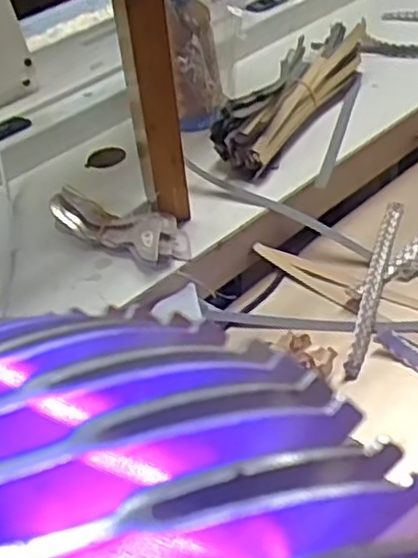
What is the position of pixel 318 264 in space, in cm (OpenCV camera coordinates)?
(8.3, -1.1, 54.4)

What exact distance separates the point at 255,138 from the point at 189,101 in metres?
0.103

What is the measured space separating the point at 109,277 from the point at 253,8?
16.85 inches

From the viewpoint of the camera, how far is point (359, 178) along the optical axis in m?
0.626

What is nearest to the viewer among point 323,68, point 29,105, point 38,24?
point 323,68

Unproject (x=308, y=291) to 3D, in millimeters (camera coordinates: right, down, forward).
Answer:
(73, 9, 526)

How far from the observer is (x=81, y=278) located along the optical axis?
519 mm

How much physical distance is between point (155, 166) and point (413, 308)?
0.686ft

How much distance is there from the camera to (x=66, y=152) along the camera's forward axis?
654 mm

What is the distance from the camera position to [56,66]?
2.520 ft

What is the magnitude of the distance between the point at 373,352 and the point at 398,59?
38.0cm

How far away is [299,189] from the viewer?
56.7cm

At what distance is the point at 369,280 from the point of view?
0.513m

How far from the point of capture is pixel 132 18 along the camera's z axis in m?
0.451

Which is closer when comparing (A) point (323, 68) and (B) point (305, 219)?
(B) point (305, 219)

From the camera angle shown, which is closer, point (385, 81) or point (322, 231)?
point (322, 231)

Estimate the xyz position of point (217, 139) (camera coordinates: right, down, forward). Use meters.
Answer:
(0.007, -0.113, 0.591)

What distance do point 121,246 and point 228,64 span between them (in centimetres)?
22.9

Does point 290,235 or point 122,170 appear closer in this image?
point 290,235

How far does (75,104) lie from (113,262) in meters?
0.229

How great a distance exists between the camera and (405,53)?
72.2 cm

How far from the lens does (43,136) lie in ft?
2.144

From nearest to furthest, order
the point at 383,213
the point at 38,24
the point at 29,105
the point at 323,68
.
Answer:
the point at 383,213 → the point at 323,68 → the point at 29,105 → the point at 38,24
